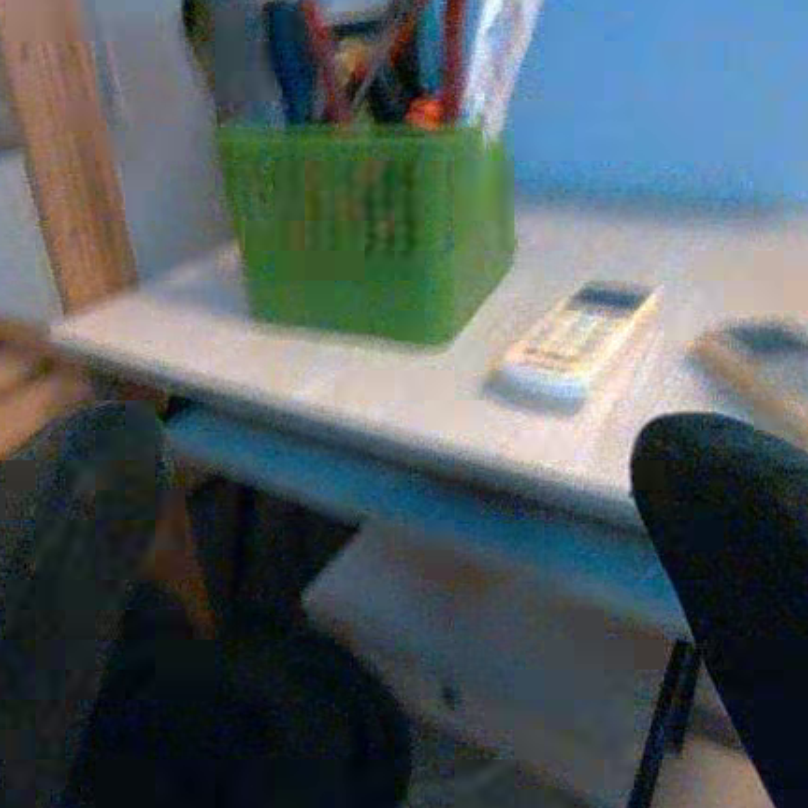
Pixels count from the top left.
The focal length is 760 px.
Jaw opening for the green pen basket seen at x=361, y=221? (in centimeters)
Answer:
Around 11.8 cm.
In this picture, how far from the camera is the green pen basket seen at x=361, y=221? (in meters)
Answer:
Around 0.418 m.
